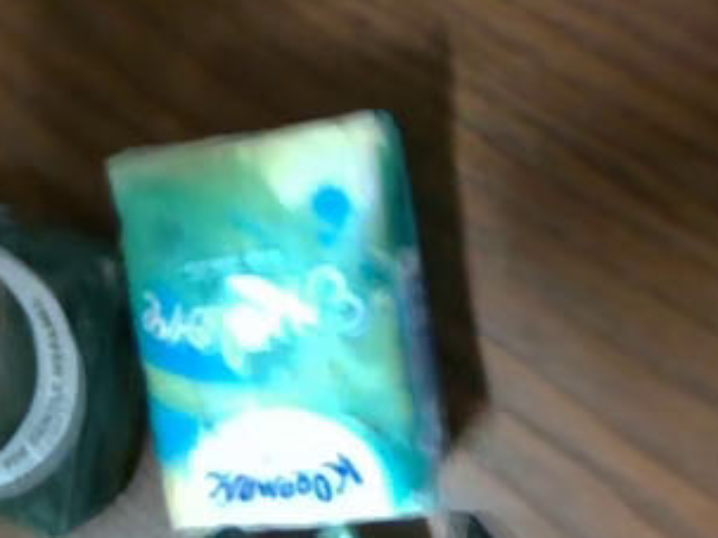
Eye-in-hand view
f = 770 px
Q: Point 377,299 or point 31,475: which one is farther away from the camera?
A: Point 31,475, it's more distant.
Q: Point 48,3 or point 280,344: which one is farther away from the camera?
A: Point 48,3, it's more distant.
Q: Estimate the camera's range to point 17,53. Report lengths in cm.
A: Around 17.7 centimetres.
Q: What's the depth to point 138,415? Report lengths in cm.
A: It's about 17.1 centimetres away.
Q: Say how far point 31,475 is from point 138,415. Report lengths in cm.
A: roughly 2.6 centimetres
Q: Does the gap between the lens and point 411,24 exceed 6.6 centimetres? True or false?
A: True.
